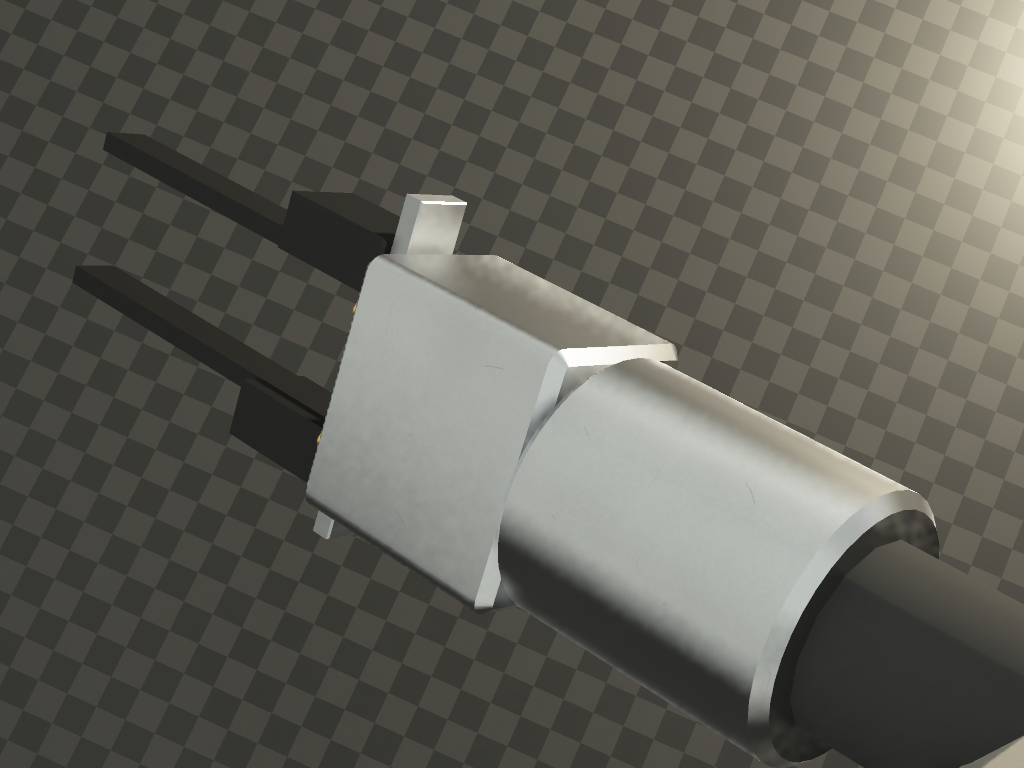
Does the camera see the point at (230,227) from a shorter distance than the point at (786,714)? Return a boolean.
False
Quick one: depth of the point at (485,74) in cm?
Approx. 81.3 cm.
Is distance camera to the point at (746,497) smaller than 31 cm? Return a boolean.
False
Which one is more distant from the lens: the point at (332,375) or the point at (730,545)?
The point at (332,375).
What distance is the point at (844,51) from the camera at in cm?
Approx. 81.6 cm.
